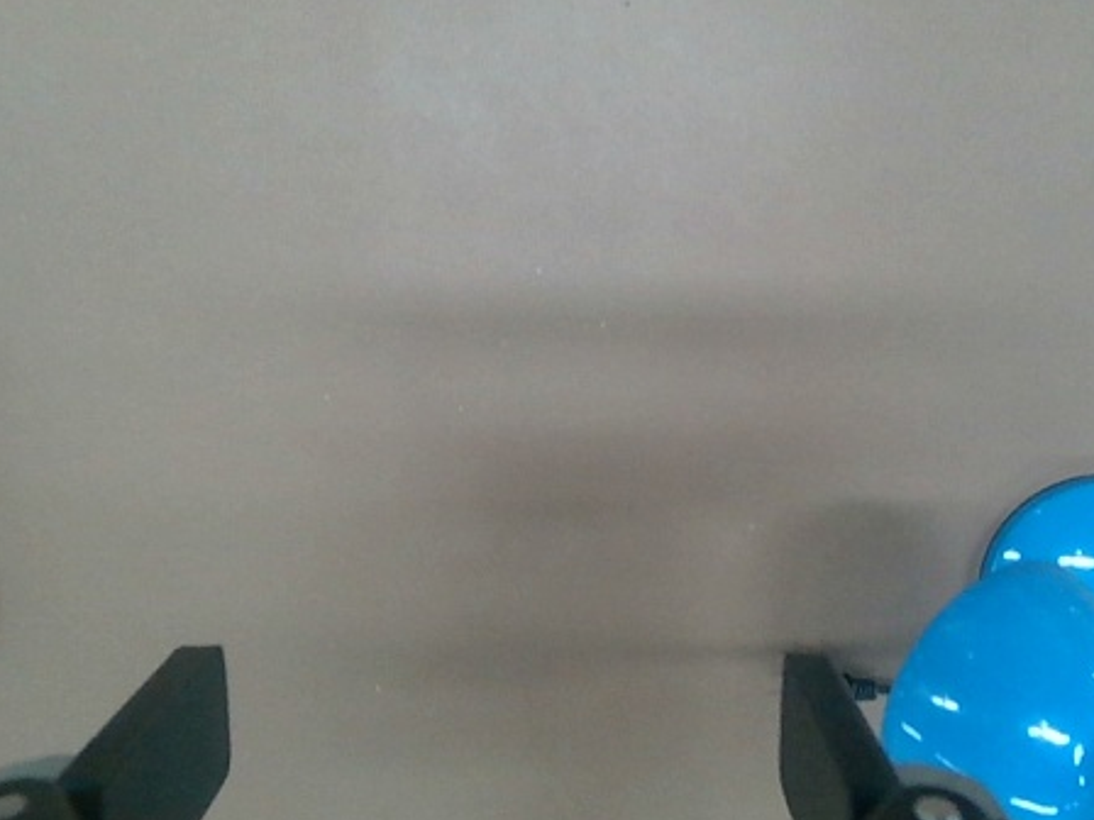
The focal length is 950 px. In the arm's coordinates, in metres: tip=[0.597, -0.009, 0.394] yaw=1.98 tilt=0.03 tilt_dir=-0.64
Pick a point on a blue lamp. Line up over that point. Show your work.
Blue lamp: pixel (1024, 694)
Going straight down, the gripper lands at: (572, 342)
Offset right in the image ≈ 0.171 m
Offset up in the image ≈ -0.100 m
Image right, in the arm's axes = (cos(yaw), sin(yaw)) = (cos(1.98), sin(1.98)) = (-0.398, 0.917)
Image up, in the arm's axes = (-sin(yaw), cos(yaw)) = (-0.917, -0.398)
Move = offset right × image right + offset up × image up = 0.171 × (-0.398, 0.917) + (-0.100) × (-0.917, -0.398) = (0.024, 0.197) m
Goal = tip + move = (0.597, -0.009) + (0.024, 0.197) = (0.621, 0.188) m
Distance to move = √(0.024² + 0.197²) = 0.198 m
Lined up already (within 0.02 m)? 0.198 ≥ 0.02, so no
